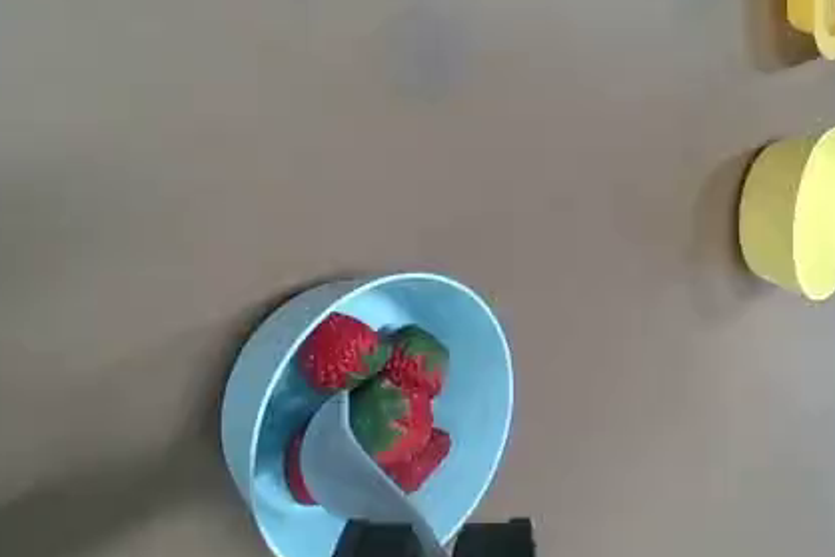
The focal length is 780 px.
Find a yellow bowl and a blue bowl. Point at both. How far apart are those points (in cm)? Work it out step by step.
Yellow bowl: pixel (798, 178), depth ≈ 48.7 cm
Blue bowl: pixel (474, 428), depth ≈ 33.0 cm
Gap in the image plane ≈ 24.3 cm
Depth gap = 48.7 − 33.0 = 15.7 cm
Total distance = √(gap in the image plane² + depth gap²) = √(24.3² + 15.7²) = 28.9 cm
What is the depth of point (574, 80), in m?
0.388
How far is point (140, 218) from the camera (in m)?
0.251
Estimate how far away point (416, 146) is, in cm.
32.6
